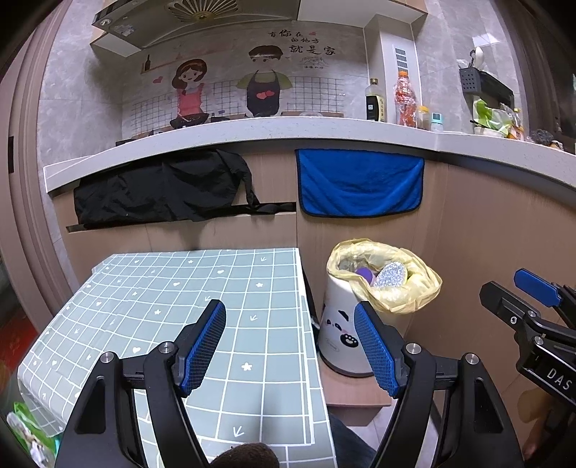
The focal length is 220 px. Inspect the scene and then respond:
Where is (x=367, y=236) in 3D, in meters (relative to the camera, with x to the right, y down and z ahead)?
(0.221, -0.020, 0.596)

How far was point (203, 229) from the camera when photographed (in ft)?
1.86

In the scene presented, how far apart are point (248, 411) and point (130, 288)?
1.307ft

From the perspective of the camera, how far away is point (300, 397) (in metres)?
0.22

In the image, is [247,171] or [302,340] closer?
[302,340]

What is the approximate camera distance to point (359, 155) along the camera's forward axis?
0.50 m

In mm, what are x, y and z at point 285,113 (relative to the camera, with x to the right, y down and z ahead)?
(-17, -627, 940)

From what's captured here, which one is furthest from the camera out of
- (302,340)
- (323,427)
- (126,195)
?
(126,195)

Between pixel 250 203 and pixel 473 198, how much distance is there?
1.801ft

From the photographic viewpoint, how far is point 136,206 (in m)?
0.50

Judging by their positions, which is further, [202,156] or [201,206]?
[201,206]

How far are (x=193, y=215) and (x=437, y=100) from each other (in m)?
1.04

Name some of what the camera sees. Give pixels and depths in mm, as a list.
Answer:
- matt grid-printed tablecloth (182, 305): 377 mm

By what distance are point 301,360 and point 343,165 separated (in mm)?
436

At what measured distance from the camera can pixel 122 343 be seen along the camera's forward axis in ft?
0.89

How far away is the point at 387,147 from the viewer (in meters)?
0.49

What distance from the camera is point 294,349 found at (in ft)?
0.96

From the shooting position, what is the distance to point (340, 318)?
45.5 centimetres
